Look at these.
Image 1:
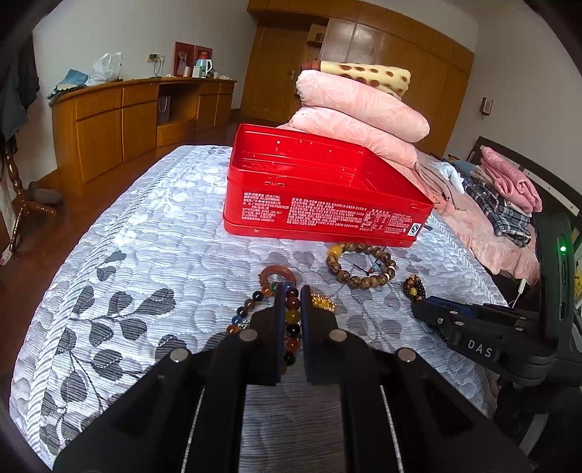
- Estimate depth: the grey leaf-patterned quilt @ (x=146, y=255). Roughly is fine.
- 17 centimetres.
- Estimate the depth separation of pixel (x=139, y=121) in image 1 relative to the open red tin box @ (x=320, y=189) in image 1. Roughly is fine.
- 98 centimetres.
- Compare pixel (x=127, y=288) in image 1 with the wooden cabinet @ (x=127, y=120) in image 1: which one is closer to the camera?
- Pixel (x=127, y=288) in image 1.
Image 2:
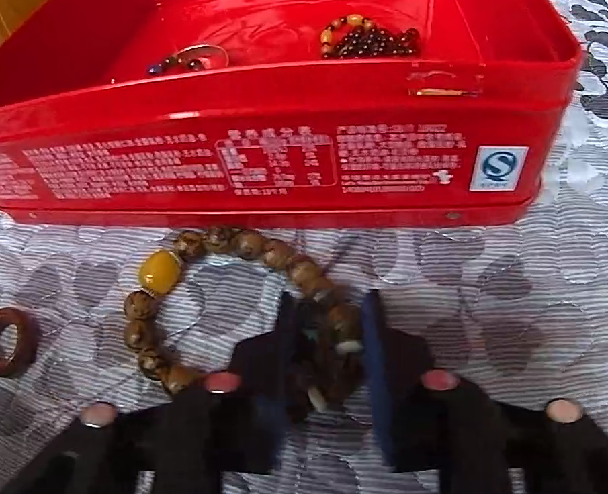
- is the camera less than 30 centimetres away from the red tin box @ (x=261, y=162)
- Yep.
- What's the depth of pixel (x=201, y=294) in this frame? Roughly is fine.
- 14 centimetres.
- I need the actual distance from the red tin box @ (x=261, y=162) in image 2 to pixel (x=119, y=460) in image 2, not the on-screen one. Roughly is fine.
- 9 centimetres.
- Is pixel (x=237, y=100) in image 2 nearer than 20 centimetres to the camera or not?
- Yep.
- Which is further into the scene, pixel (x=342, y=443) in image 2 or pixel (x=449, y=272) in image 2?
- Pixel (x=449, y=272) in image 2.
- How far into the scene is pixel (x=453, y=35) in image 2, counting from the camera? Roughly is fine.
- 20 centimetres.
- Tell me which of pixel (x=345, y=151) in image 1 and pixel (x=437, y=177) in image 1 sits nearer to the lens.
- Pixel (x=345, y=151) in image 1.
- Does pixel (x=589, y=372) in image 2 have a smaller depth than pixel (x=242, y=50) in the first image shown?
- Yep.
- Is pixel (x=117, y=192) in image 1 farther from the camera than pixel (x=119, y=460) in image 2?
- Yep.
